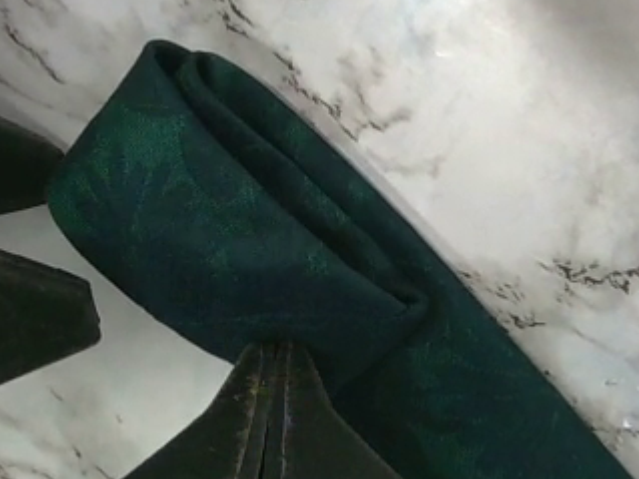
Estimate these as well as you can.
camera range to point (515, 175): 147 mm
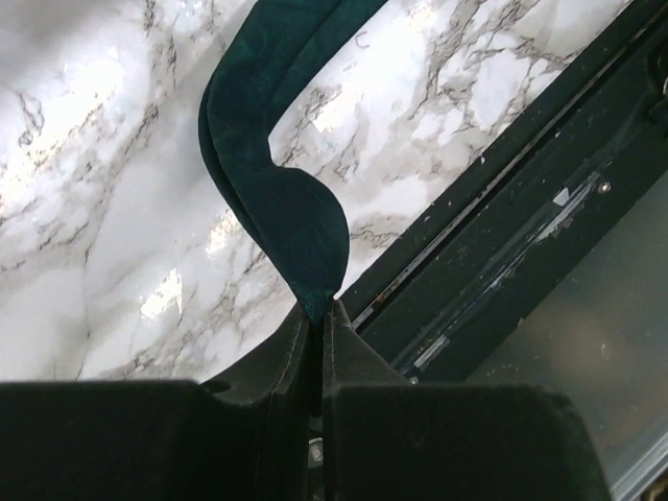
camera range to point (406, 323): 336 mm
